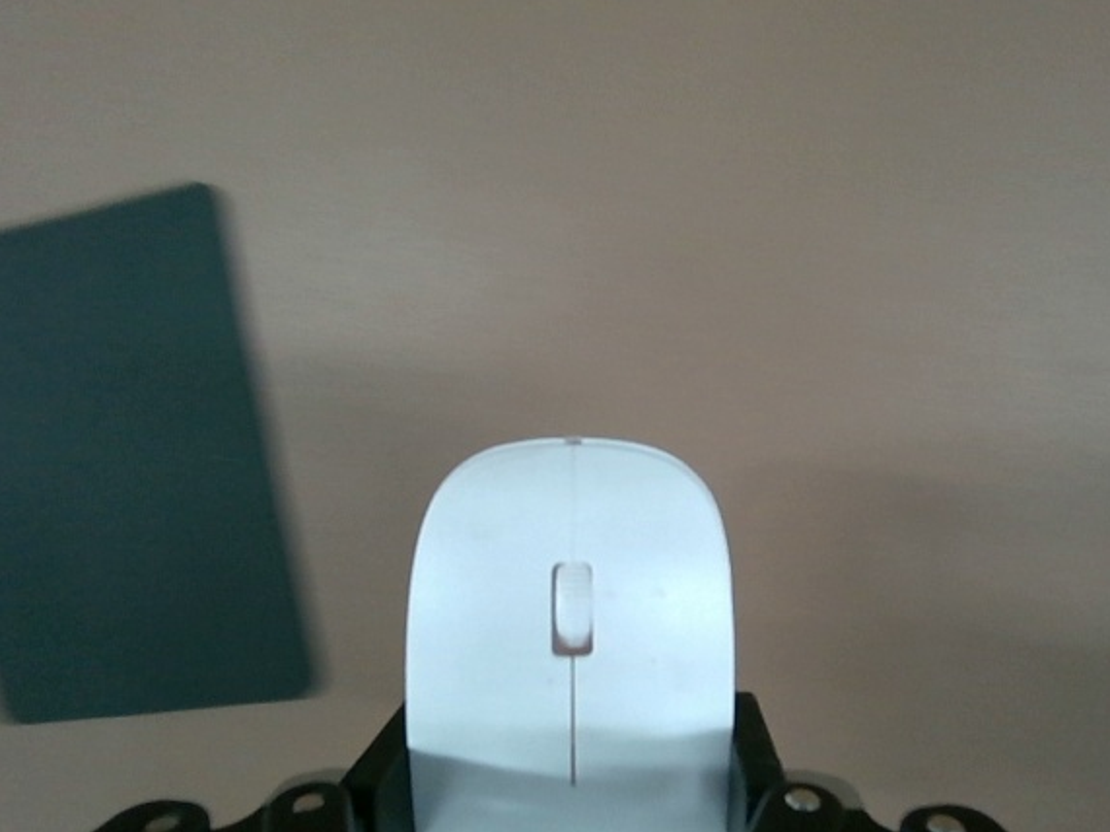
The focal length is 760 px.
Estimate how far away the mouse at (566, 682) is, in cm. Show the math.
Real span ≈ 5.6 cm
Edge pixels: (407, 682), (733, 682)
Span in pixels = 733 - 407 = 326 px
Distance = focal length · real span / span in pixels = 760 · 5.6 / 326 = 13.1 cm
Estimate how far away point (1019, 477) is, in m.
0.250
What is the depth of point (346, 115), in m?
0.273
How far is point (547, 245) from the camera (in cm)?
26.7
